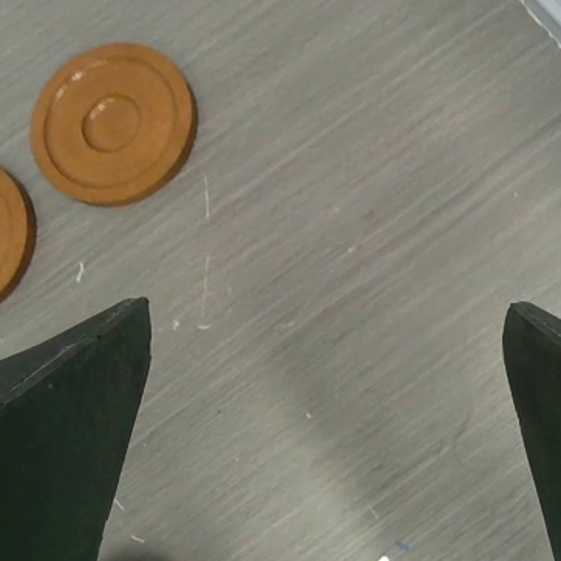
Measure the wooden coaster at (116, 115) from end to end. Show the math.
Real span ≈ 10.7 cm
Edges: (38, 163), (187, 88)
Apparent span = √((187 − 38)² + (163 − 88)²) = 167 px
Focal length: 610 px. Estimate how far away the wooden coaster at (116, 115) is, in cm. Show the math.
Depth = focal length × real span / apparent span = 610 × 10.7 / 167 = 39.1 cm
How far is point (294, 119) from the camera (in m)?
0.385
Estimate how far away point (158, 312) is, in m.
0.368
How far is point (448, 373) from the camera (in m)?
0.342
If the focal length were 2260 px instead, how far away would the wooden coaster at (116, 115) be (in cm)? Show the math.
Depth = focal length × real span / apparent span = 2260 × 10.7 / 167 = 144.8 cm
